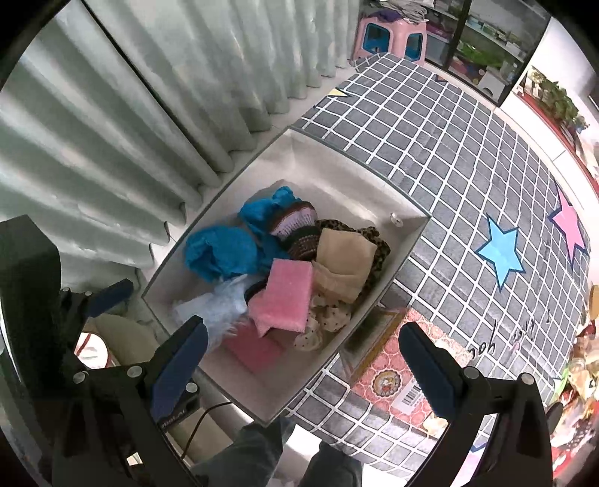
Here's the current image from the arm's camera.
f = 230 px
Q1. Guess how far pixel column 315, row 114 is from the lens. Answer in cm. No need to be exact. Spell it out.
A1. thirty-six centimetres

Q2. Along the viewing direction, how far away is pixel column 300, row 217? Answer in cm. No need to be exact. Spell it out.
A2. twenty-seven centimetres

Q3. What distance separates pixel column 115, row 259 from the camera? Answer in cm. No need to be exact. Spell it out.
A3. seventy-one centimetres

Q4. Compute the depth of pixel column 191, row 191 in camera coordinates. Answer in cm. No need to be exact. Spell it out.
A4. eighty-eight centimetres

Q5. Need depth of pixel column 113, row 323 from the camera. Answer in cm. No need to be exact. Spell it out.
A5. sixty-one centimetres

Q6. How far from the camera would you say pixel column 281, row 183 is? Answer in cm. No need to be exact. Spell it out.
A6. thirty-four centimetres

